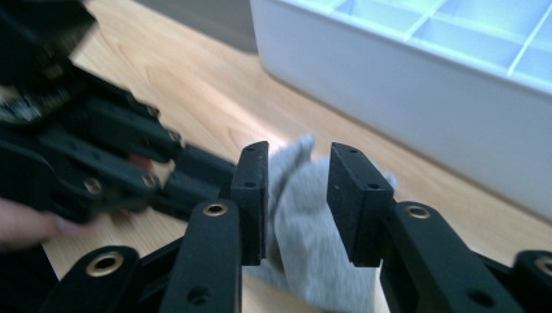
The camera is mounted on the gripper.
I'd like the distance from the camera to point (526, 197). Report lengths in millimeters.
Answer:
158 mm
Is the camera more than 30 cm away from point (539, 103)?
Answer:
no
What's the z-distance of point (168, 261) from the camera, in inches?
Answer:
2.6 in
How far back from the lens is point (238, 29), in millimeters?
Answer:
304 mm
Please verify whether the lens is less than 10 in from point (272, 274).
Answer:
yes
